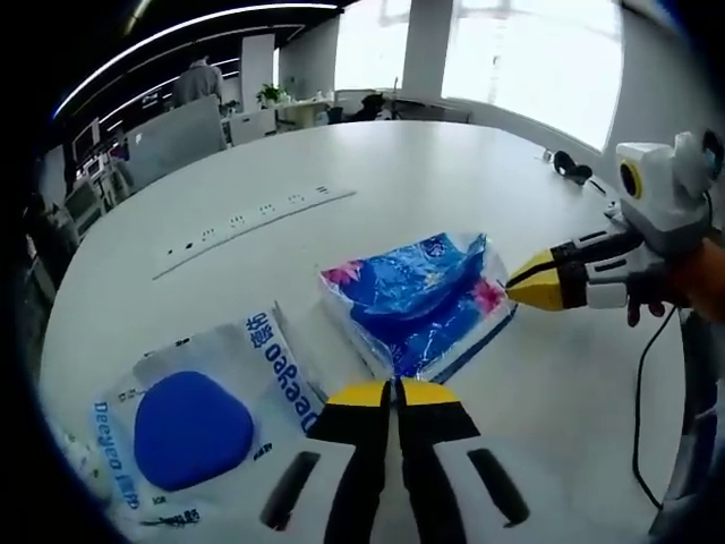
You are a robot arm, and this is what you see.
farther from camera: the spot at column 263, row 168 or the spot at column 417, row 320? spot at column 263, row 168
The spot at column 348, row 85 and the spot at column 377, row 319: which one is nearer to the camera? spot at column 377, row 319
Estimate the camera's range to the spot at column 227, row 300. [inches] 6.8
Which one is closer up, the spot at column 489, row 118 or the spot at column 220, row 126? spot at column 220, row 126
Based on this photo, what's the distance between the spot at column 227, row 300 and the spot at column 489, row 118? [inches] 95.5
